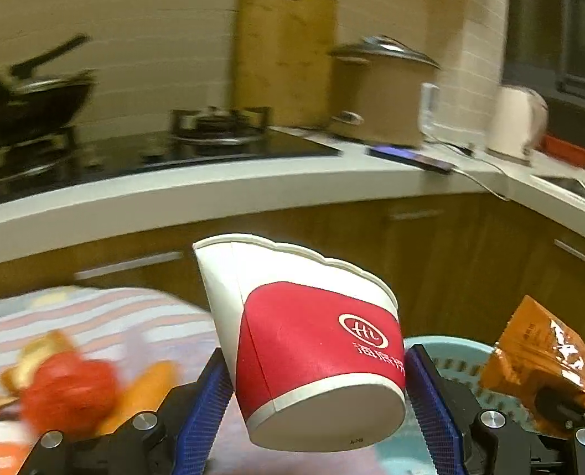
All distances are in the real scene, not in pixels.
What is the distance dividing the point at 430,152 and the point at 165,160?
22.82 inches

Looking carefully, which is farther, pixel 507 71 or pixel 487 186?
pixel 507 71

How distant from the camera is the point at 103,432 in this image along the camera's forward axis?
173 mm

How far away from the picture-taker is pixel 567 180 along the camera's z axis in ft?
2.392

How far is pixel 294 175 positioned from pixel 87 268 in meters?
0.301

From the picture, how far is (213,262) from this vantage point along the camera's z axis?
11.9 cm

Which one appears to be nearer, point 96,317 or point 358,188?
point 96,317

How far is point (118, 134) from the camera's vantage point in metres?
0.822

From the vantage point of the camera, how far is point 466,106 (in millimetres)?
1079

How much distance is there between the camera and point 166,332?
0.996 ft

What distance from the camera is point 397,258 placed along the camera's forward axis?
25.38 inches

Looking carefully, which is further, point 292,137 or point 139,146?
point 292,137

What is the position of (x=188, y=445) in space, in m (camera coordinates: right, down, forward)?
(-0.028, 0.052, 0.072)

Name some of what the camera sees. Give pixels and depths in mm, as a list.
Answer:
- wrapper [543, 362]: 159 mm
- basket [449, 356]: 396 mm

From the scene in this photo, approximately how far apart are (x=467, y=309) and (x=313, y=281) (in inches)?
33.25

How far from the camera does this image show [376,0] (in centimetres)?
96.2

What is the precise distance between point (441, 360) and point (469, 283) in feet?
1.555

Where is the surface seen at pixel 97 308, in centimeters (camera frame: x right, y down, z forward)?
(-21.7, 7.3, 32.5)
